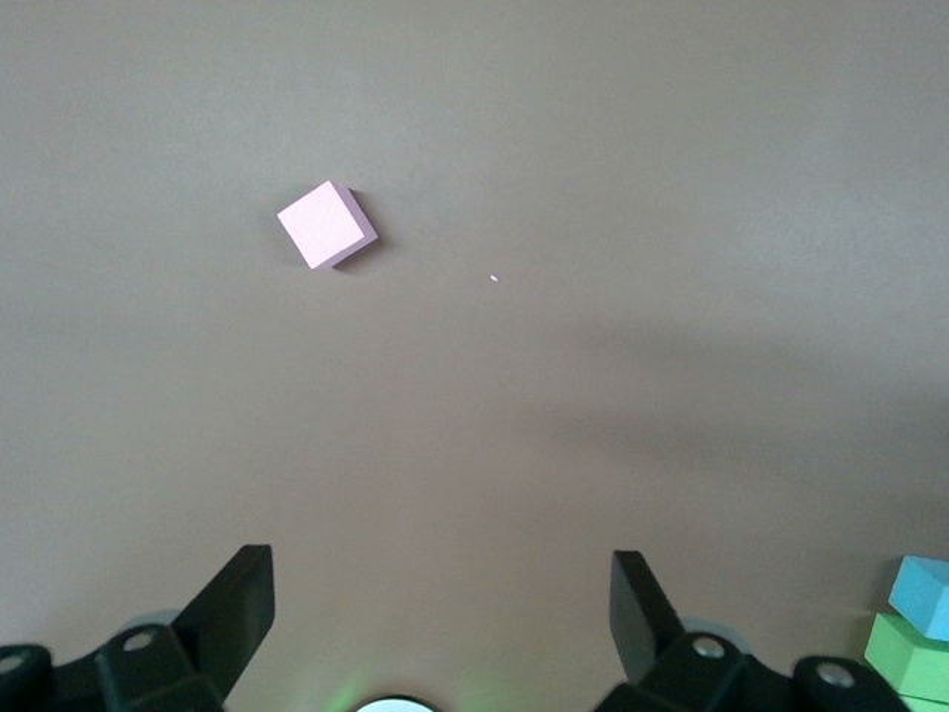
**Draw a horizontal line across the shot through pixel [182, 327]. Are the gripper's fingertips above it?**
no

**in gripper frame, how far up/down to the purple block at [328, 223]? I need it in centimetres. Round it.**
16 cm up

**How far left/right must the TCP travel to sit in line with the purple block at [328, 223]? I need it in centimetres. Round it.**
13 cm to the left

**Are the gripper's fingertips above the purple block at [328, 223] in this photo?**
no

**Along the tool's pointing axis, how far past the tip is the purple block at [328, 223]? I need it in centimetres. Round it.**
38 cm

